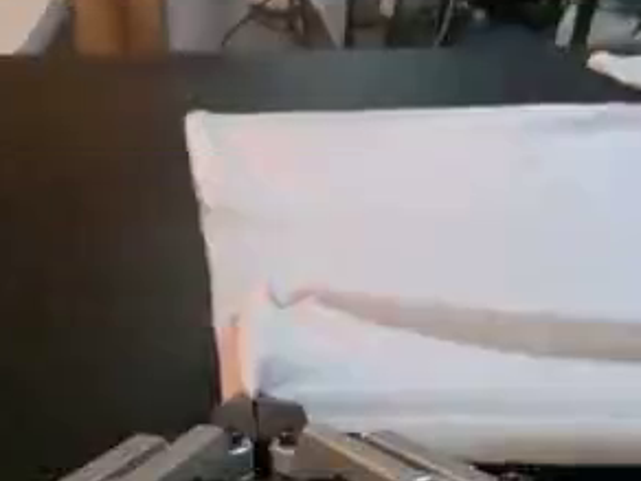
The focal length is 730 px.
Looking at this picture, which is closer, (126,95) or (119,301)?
(119,301)

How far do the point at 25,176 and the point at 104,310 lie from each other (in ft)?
0.540

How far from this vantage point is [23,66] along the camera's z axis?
0.633 meters

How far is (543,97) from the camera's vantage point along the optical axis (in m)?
0.625

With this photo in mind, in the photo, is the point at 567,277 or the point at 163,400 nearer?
the point at 163,400

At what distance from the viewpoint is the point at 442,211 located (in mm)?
434

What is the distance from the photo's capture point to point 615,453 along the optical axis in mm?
273

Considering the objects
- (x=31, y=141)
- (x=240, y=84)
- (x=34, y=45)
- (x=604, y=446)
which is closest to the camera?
(x=604, y=446)

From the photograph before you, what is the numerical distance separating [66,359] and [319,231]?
6.29 inches

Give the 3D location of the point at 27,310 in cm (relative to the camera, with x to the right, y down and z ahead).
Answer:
(-14.3, 3.4, 33.8)

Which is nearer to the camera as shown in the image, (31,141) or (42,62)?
(31,141)

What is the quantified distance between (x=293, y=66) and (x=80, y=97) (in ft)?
0.641

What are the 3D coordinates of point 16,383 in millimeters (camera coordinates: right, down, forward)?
(-130, 61, 295)

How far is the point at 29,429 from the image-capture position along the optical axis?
0.274 metres

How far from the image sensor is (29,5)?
833mm

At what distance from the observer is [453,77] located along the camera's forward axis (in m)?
0.657

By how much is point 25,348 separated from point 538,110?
426 mm

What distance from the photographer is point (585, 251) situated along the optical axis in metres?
0.398

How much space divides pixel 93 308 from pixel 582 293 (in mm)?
238

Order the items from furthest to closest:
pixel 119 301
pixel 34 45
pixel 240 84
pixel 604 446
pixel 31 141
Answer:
pixel 34 45
pixel 240 84
pixel 31 141
pixel 119 301
pixel 604 446

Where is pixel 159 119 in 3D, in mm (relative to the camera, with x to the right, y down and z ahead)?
(-125, -92, 545)

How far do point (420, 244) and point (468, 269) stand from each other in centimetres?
3.2

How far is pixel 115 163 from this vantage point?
1.577 ft
